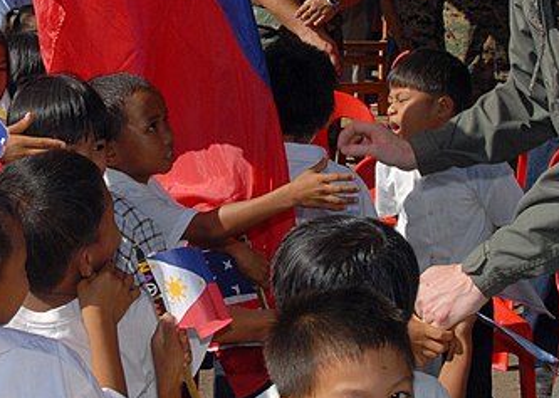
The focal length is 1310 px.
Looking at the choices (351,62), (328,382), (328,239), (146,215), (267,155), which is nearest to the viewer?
(328,382)

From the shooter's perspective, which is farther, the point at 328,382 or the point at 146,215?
the point at 146,215

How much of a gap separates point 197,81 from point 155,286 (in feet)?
4.55

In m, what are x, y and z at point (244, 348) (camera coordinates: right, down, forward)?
(-0.10, 0.42, 3.69)

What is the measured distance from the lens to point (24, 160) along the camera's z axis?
9.13 ft

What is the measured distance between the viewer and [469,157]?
11.2 feet

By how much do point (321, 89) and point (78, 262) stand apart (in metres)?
1.87

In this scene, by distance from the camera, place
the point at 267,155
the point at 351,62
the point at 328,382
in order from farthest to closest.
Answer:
the point at 351,62 → the point at 267,155 → the point at 328,382

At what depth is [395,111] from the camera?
432 centimetres

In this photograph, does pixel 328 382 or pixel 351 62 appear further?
pixel 351 62

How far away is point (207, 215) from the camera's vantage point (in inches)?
140

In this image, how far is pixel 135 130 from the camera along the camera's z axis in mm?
3519

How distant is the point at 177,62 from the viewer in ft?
14.2

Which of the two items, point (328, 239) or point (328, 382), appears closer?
point (328, 382)

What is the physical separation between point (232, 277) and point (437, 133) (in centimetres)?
71

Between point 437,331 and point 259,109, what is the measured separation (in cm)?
166

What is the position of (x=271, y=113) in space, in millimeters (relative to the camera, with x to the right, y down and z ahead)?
(-27, -271, 4144)

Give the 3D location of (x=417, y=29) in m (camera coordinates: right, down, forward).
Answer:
(0.64, -0.79, 6.14)

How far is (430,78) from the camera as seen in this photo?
426 centimetres

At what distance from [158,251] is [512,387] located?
93.4 inches

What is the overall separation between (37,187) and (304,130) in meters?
1.79

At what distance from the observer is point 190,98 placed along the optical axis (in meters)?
4.30

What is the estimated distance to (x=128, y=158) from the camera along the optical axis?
353 cm
